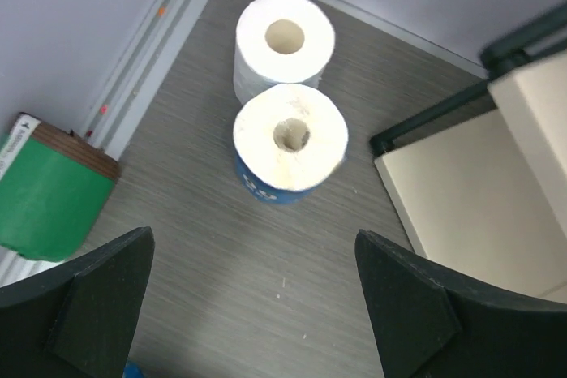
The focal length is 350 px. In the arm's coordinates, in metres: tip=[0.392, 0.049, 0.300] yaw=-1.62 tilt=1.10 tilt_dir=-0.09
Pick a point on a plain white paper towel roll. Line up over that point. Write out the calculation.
Plain white paper towel roll: at (284, 30)
Spot straight below the gripper: (234, 261)
Offset right in the image ≈ 0.045 m
Offset up in the image ≈ 0.237 m
Image right, in the arm's axes = (cos(yaw), sin(yaw)) = (cos(-1.62), sin(-1.62)) = (-0.049, -0.999)
Image up, in the arm's axes = (-sin(yaw), cos(yaw)) = (0.999, -0.049)
Move = offset right × image right + offset up × image up = 0.045 × (-0.049, -0.999) + 0.237 × (0.999, -0.049) = (0.235, -0.057) m
Target = tip + move = (0.392, 0.049) + (0.235, -0.057) = (0.627, -0.008) m
Length of the move = √(0.235² + (-0.057)²) = 0.242 m
Lined up to begin with (within 0.02 m)? 0.242 ≥ 0.02, so no
